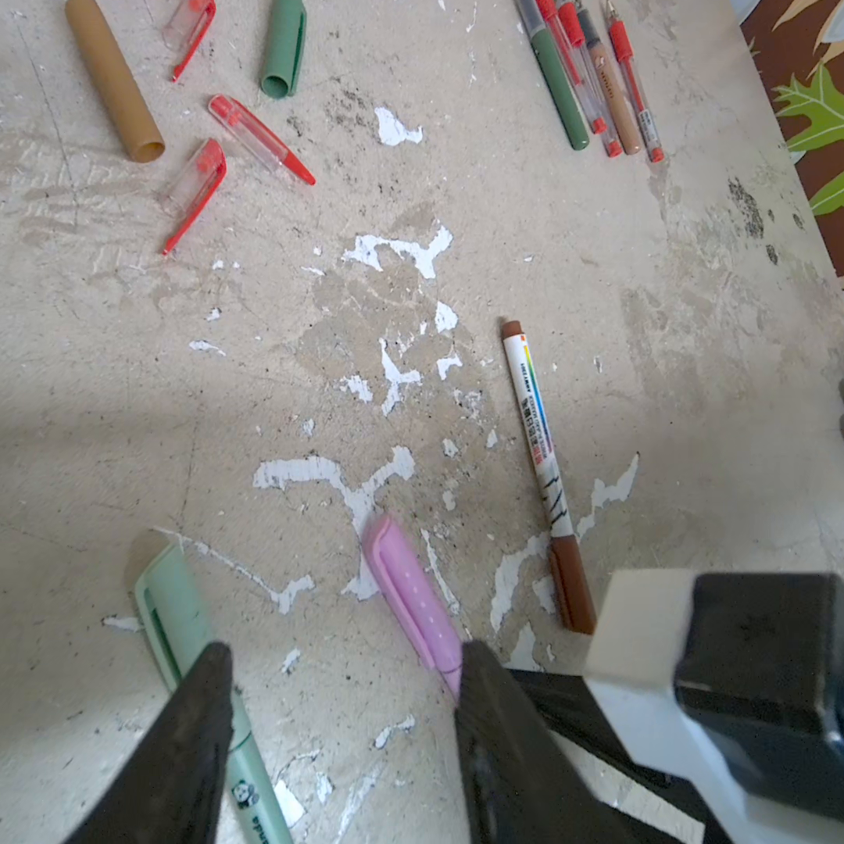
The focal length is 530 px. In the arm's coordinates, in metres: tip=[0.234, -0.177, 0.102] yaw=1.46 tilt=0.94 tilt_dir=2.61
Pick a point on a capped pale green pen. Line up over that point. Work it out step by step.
Capped pale green pen: at (179, 620)
Where the gripper would land: (210, 636)
Gap right in the image ≈ -0.013 m
Gap up in the image ≈ 0.006 m
Image right, in the arm's axes = (cos(yaw), sin(yaw)) = (cos(1.46), sin(1.46)) = (0.111, 0.994)
Image up, in the arm's axes = (-sin(yaw), cos(yaw)) = (-0.994, 0.111)
Move = gap right · image right + gap up · image up = -0.013 · (0.111, 0.994) + 0.006 · (-0.994, 0.111) = (-0.007, -0.012) m
Goal = tip + move = (0.234, -0.177) + (-0.007, -0.012) = (0.227, -0.189) m
Length of the move = √((-0.007)² + (-0.012)²) = 0.014 m
Lined up to begin with (within 0.02 m)? 0.014 < 0.02, so yes
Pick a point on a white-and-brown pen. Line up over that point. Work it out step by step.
White-and-brown pen: at (537, 433)
Where the gripper would land: (210, 636)
Gap right in the image ≈ 0.149 m
Gap up in the image ≈ 0.079 m
Image right, in the arm's axes = (cos(yaw), sin(yaw)) = (cos(1.46), sin(1.46)) = (0.111, 0.994)
Image up, in the arm's axes = (-sin(yaw), cos(yaw)) = (-0.994, 0.111)
Move = gap right · image right + gap up · image up = 0.149 · (0.111, 0.994) + 0.079 · (-0.994, 0.111) = (-0.062, 0.157) m
Goal = tip + move = (0.234, -0.177) + (-0.062, 0.157) = (0.172, -0.020) m
Length of the move = √((-0.062)² + 0.157²) = 0.169 m
Lined up to begin with (within 0.02 m)? 0.169 ≥ 0.02, so no
